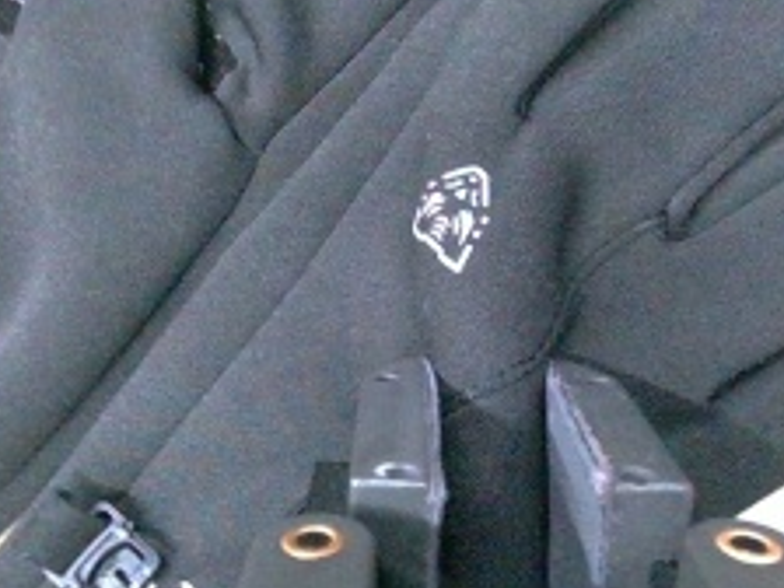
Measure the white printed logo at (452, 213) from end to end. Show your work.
True span ~ 1.1 cm
Edge pixels: (434, 250), (475, 168)
Span in the image = sqrt((475 - 434)**2 + (250 - 168)**2) = 92 px
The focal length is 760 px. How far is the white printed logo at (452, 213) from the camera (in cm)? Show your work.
Distance = focal length * true span / span in the image = 760 * 1.1 / 92 = 9.1 cm
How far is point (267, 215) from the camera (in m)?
0.11
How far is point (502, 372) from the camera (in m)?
0.09
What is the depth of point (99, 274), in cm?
10.6
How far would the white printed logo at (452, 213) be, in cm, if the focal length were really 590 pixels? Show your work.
Distance = focal length * true span / span in the image = 590 * 1.1 / 92 = 7.1 cm
